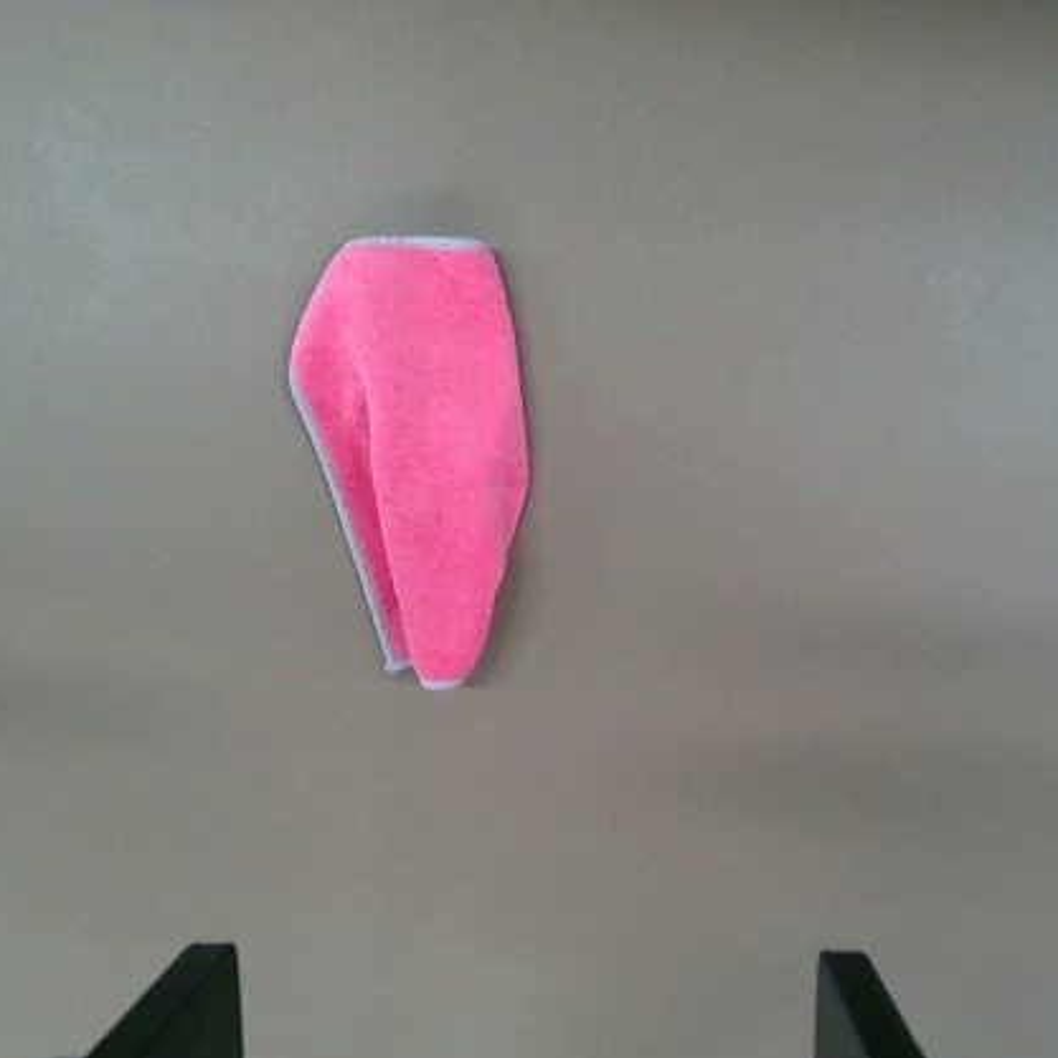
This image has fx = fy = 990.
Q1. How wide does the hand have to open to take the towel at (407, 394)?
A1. 11 cm

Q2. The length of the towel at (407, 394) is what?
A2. 25 cm

